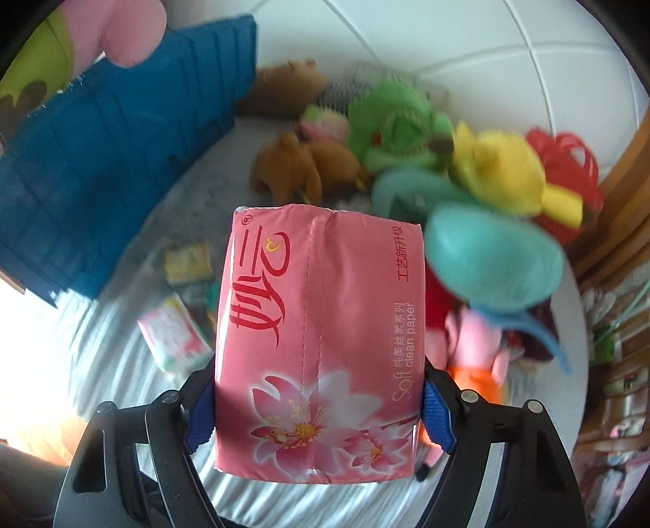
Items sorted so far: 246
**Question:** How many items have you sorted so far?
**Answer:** I have sorted 246 items so far.

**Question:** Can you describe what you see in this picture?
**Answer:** My gripper is around a pink packet with flowers and Chinese writing on it, above a silvery surface with colourful plush toys and a blue plastic basket.

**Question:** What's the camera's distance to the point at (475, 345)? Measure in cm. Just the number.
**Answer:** 24.0

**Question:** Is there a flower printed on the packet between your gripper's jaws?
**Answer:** Yes, there is.

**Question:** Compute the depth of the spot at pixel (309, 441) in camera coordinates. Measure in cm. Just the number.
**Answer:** 7.7

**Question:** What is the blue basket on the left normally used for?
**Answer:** Holding and storing things

